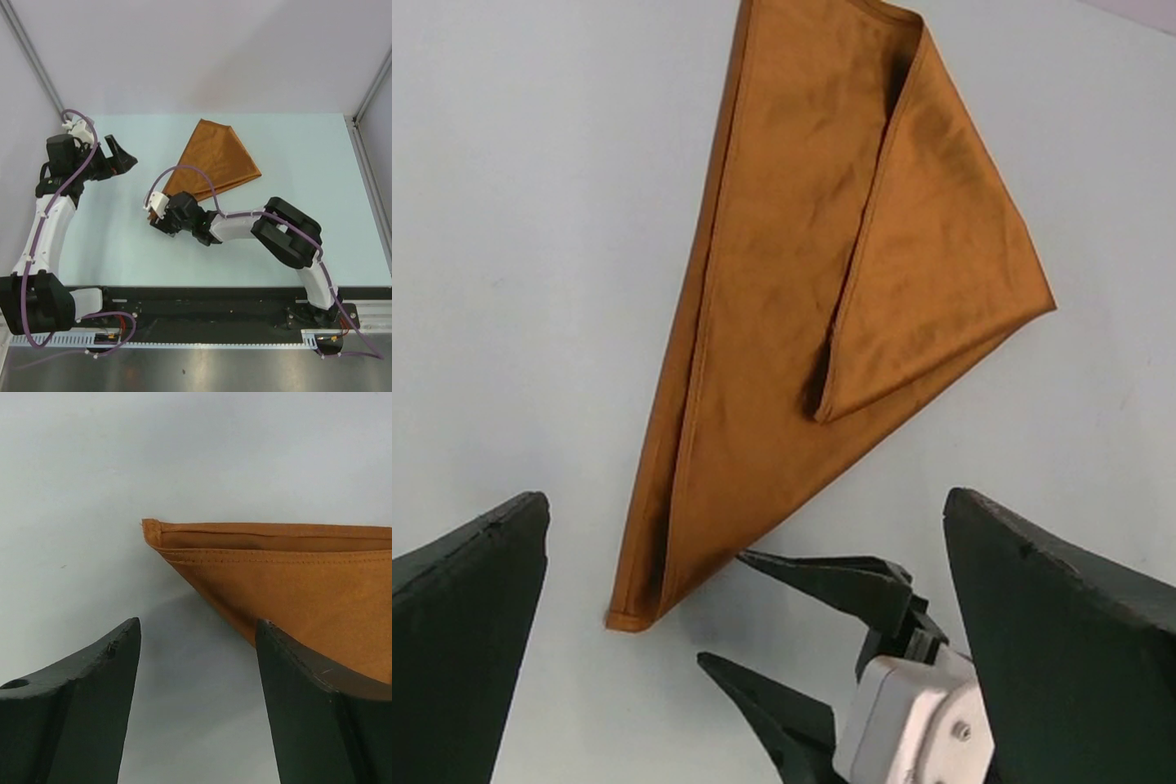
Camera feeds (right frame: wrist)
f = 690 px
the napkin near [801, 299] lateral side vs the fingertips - Right
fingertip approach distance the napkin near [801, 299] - 0.263 meters
